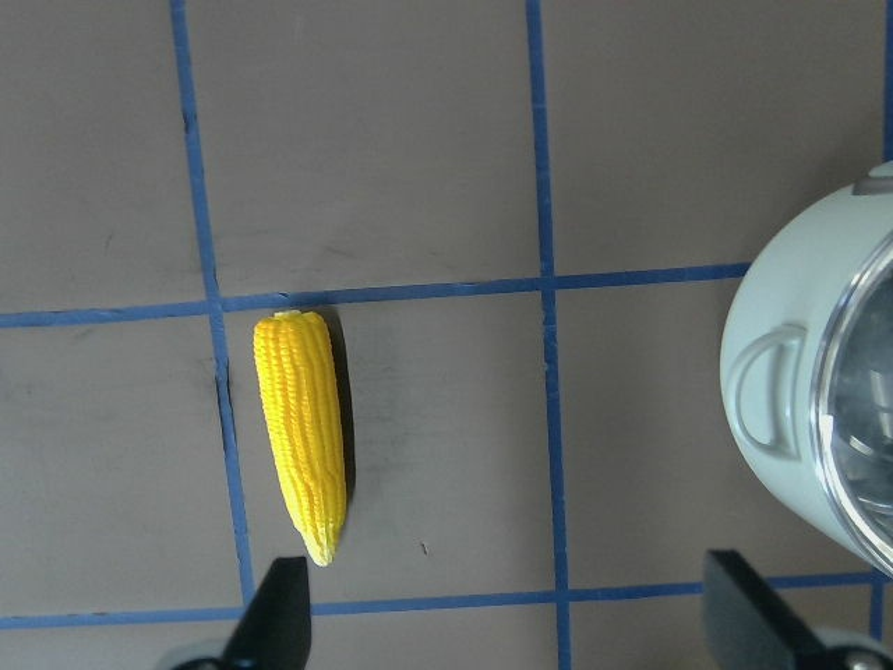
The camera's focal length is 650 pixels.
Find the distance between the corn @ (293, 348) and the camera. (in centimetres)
42.4
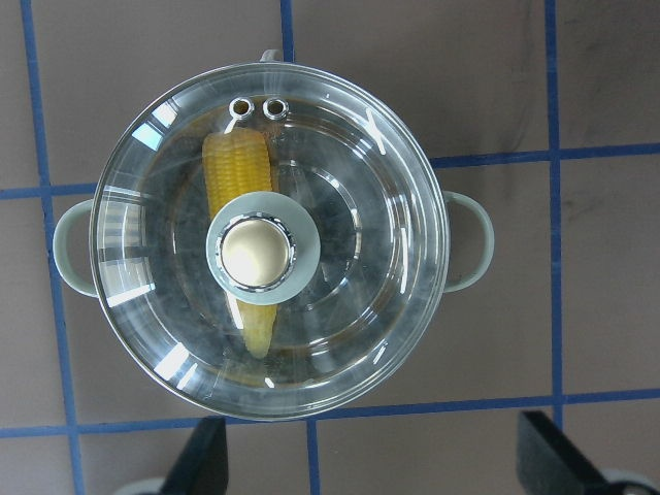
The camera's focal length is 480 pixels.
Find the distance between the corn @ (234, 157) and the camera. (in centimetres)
35.7
